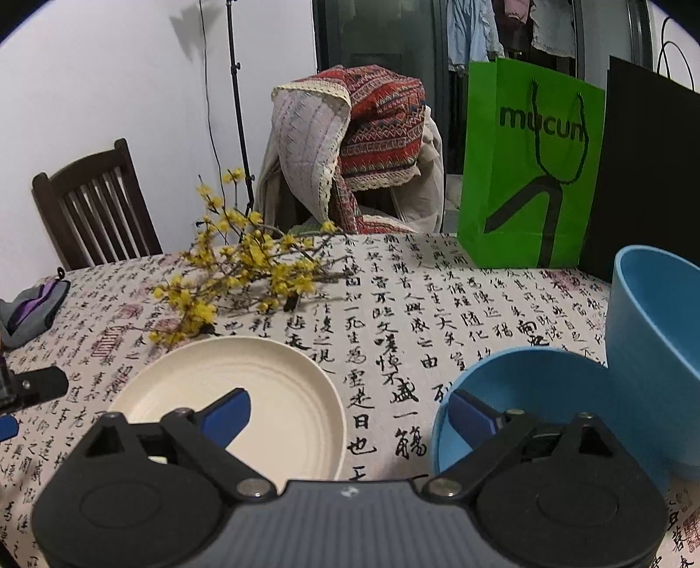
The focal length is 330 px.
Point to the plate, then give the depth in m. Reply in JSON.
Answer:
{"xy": [263, 393], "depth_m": 0.255}

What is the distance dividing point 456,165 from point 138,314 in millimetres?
2475

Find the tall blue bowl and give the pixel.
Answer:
(652, 332)

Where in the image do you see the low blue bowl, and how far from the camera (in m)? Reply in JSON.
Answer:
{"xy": [525, 385], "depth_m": 0.190}

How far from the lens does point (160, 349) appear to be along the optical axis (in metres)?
0.303

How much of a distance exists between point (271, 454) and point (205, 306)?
0.168 m

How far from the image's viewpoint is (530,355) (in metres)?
0.182

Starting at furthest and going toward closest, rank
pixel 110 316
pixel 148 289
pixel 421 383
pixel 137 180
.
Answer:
1. pixel 137 180
2. pixel 148 289
3. pixel 110 316
4. pixel 421 383

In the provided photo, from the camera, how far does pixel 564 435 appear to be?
2.58 inches

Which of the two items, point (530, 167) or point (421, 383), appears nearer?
point (421, 383)

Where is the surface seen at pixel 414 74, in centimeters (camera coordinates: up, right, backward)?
(130.1, 34.2, -137.4)

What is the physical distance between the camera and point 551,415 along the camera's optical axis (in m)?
0.187

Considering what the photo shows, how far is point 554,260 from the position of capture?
1.273ft

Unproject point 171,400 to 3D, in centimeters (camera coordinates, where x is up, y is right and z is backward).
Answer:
(-7.2, -15.3, -24.0)

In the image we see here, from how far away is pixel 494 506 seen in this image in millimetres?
46

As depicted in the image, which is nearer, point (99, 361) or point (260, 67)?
point (99, 361)

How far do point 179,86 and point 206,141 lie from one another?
1.208 feet

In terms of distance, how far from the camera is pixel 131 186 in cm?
80.2

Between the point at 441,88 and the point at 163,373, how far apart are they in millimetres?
1858

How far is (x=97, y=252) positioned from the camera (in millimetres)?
684
